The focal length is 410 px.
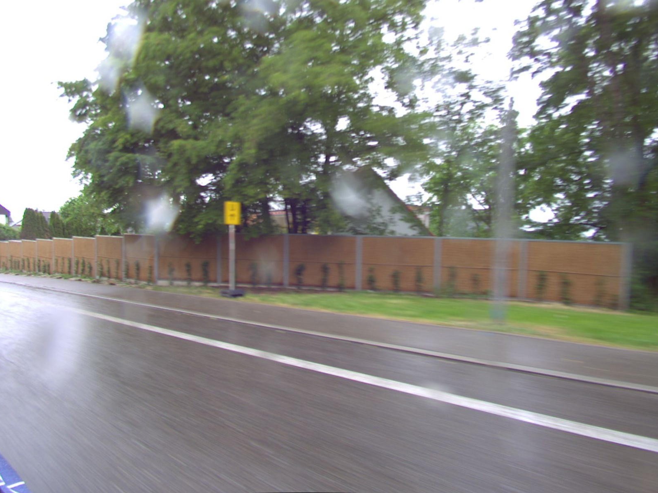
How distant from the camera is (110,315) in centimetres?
1697

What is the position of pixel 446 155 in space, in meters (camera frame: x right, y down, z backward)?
(3.73, -2.83, -13.25)

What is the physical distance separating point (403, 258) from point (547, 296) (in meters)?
4.29

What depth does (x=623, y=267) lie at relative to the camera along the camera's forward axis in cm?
1160

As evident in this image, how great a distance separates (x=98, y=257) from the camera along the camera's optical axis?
17.7 meters

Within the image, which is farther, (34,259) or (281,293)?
(34,259)

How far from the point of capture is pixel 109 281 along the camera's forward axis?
16.6 metres

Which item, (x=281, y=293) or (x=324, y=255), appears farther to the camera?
(x=324, y=255)

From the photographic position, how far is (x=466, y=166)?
19142mm

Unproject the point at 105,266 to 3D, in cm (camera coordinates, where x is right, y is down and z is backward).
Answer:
(-972, 85, -1732)

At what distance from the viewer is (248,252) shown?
46.9 ft

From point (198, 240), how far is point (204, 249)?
0.74 metres

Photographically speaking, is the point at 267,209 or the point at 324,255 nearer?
the point at 324,255

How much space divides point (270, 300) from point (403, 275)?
4.99m

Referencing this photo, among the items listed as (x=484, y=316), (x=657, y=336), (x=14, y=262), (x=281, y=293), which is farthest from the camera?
(x=14, y=262)

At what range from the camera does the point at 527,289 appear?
12813 mm

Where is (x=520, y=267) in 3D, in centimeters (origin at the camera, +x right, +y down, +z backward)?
(582, 63, -1283)

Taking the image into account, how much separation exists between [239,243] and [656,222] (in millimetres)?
13711

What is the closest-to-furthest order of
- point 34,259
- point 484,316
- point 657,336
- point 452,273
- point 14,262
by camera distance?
point 657,336, point 484,316, point 452,273, point 34,259, point 14,262

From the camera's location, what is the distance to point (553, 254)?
12395 millimetres

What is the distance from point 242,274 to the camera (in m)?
14.4

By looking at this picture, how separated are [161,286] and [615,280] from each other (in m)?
14.2

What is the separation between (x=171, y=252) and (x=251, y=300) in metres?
6.07
